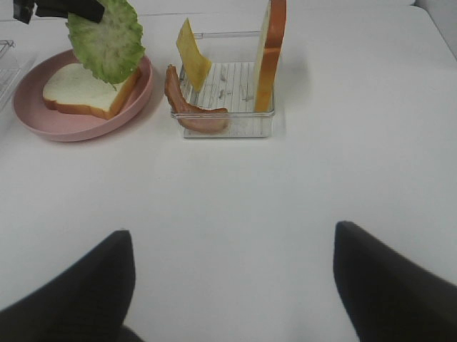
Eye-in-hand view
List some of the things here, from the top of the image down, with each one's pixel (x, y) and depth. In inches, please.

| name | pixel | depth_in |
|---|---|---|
| bread slice | [273, 28] | 16.3 |
| yellow cheese slice | [197, 67] | 21.4 |
| bread slice | [73, 89] | 20.4 |
| pink plate | [28, 106] | 20.6 |

